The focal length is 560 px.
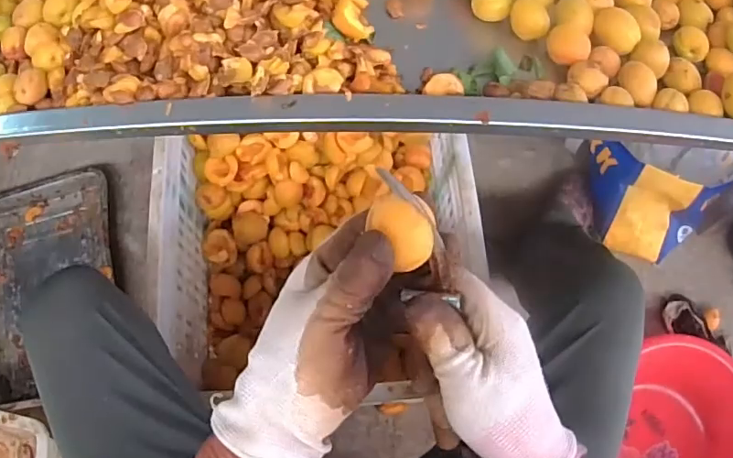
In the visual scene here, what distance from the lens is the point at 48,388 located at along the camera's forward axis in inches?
16.27

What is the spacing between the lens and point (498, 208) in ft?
3.214

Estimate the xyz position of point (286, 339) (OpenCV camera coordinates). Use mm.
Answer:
(-40, 55, 277)

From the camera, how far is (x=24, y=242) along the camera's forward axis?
2.914ft

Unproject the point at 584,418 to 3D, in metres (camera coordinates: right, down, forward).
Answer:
(0.180, 0.151, 0.414)

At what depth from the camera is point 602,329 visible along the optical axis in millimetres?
430

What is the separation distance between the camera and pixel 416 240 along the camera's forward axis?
10.95 inches

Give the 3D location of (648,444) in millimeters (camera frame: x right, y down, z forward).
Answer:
(482, 356, 810)

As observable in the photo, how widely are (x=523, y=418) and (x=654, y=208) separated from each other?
27.33 inches

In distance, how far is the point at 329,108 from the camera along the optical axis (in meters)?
0.440

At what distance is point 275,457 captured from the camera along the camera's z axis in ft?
0.902

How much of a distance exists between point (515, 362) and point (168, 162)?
49.8cm

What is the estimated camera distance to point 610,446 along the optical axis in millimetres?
434

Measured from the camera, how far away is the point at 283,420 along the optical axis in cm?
27.2

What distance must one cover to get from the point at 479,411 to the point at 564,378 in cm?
18.4
